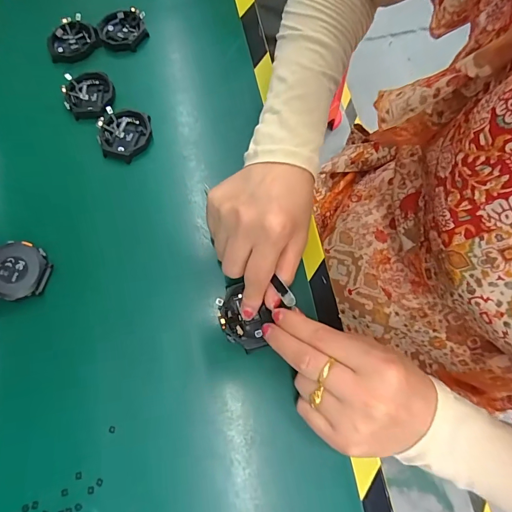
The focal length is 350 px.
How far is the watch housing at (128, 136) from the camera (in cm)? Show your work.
Opposite edges: (97, 136), (152, 136)
Physical size ≈ 5.3 cm
Apparent size = 152 - 97 = 55 px
Distance = focal length · physical size / apparent size = 350 · 5.3 / 55 = 33.7 cm
